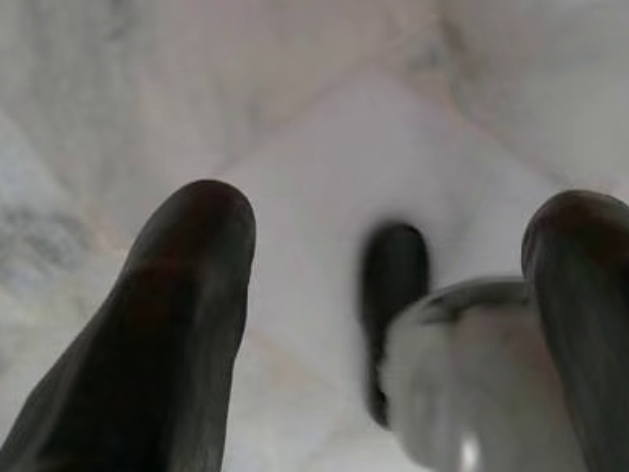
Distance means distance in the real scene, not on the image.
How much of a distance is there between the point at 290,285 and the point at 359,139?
158 mm

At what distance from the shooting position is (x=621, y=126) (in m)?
0.612

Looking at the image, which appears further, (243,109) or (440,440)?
(243,109)

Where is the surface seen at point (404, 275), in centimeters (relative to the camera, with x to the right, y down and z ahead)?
(8.3, 3.7, 60.8)

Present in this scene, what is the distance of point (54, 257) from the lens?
671 millimetres

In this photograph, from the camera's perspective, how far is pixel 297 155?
25.26 inches

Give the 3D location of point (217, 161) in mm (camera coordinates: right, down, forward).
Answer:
(-95, -73, 650)

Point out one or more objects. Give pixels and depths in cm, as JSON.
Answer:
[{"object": "marble floor", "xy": [13, 49], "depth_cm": 65.7}]

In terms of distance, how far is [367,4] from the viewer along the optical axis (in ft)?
2.038

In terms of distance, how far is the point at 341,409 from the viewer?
658mm

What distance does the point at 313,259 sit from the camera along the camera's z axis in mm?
648

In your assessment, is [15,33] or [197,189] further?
[15,33]

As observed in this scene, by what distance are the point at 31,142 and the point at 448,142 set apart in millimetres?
412

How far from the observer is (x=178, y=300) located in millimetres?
71

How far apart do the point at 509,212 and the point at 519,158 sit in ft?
0.172

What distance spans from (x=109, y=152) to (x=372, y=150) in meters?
0.259

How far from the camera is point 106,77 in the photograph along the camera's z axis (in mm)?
651

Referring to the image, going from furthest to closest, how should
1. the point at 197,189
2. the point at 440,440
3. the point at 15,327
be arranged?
the point at 15,327
the point at 440,440
the point at 197,189
